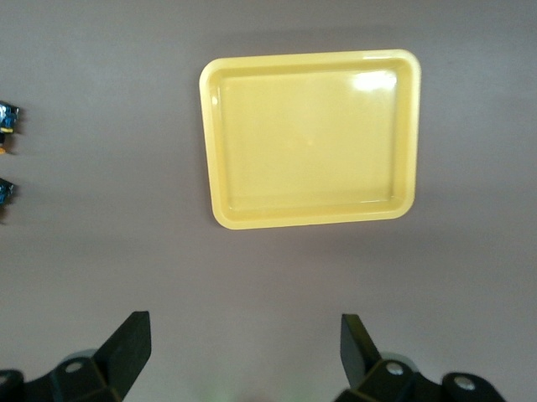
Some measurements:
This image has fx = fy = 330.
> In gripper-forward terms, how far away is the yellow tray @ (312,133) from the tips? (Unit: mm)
383 mm.
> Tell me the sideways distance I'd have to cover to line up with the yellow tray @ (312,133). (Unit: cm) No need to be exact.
8 cm right.
